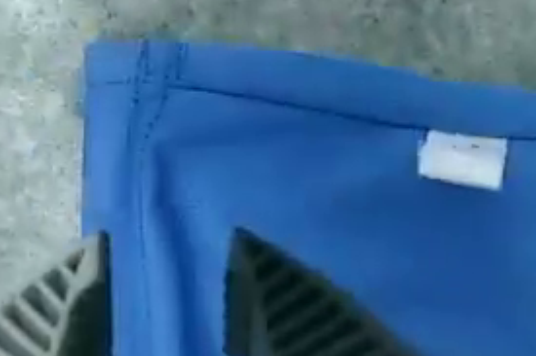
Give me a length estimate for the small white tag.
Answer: About 1.5 cm.
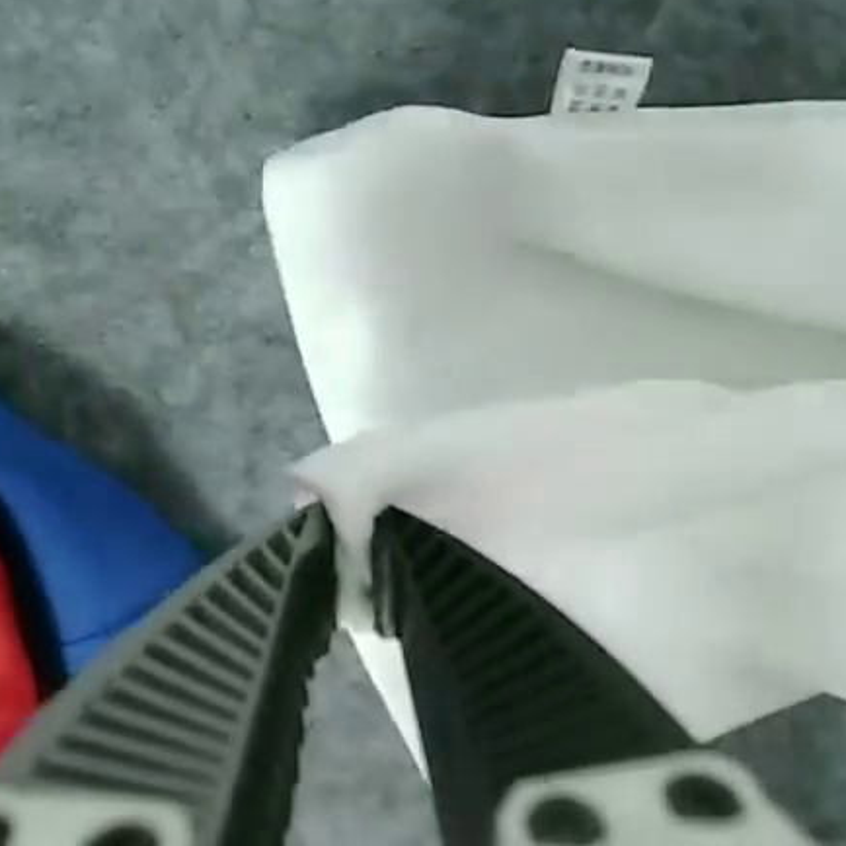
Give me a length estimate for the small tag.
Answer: About 1.7 cm.
